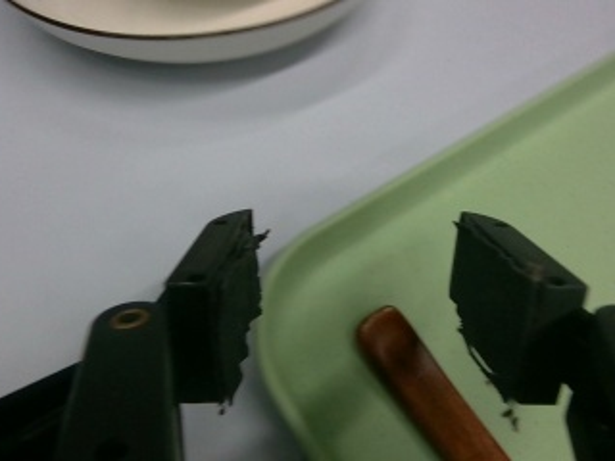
<question>The wooden spoon near (425,383) and the surface at (487,146): which of them is farther from the lens?</question>
<answer>the surface at (487,146)</answer>
<question>The surface at (404,289) and the tray near (602,152): how much farther off is the second one (m)?</question>
<answer>roughly 0.03 meters</answer>
<question>What is the true 3D distance from the tray near (602,152) to the surface at (487,146) (m)?</question>
<answer>roughly 0.05 meters</answer>
<question>Does the gap between the lens and the surface at (433,43) exceed 0.083 meters? (Y/N)</question>
<answer>Y</answer>
<question>So how far is the wooden spoon near (425,383) from the surface at (200,346) (m)?</question>
<answer>roughly 0.07 meters</answer>
<question>the depth at the surface at (33,371) (m)?</question>
<answer>roughly 0.12 meters</answer>
